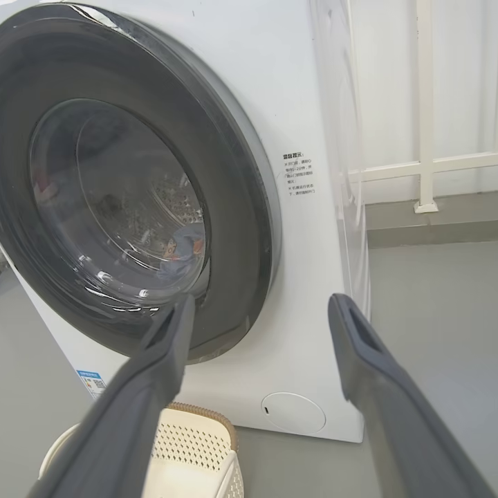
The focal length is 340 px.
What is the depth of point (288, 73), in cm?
31.2
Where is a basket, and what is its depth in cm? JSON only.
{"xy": [193, 471], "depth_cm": 54.2}
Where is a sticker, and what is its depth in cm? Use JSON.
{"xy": [297, 164], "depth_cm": 34.6}
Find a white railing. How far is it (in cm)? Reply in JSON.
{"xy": [420, 170], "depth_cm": 95.8}
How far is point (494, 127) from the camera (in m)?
0.909
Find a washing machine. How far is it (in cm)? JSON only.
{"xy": [144, 122], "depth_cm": 36.6}
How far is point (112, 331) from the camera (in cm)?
51.8
